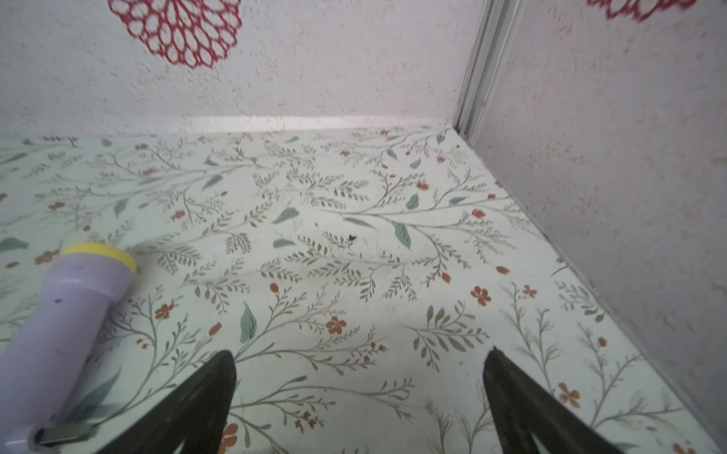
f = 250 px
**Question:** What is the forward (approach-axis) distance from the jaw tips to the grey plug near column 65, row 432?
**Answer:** Approximately 1.7 centimetres.

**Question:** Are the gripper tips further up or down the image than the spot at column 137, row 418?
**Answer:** Up.

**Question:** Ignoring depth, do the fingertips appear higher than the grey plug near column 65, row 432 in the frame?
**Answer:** Yes.

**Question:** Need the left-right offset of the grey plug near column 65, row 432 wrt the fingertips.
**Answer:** Left 17.1 centimetres.

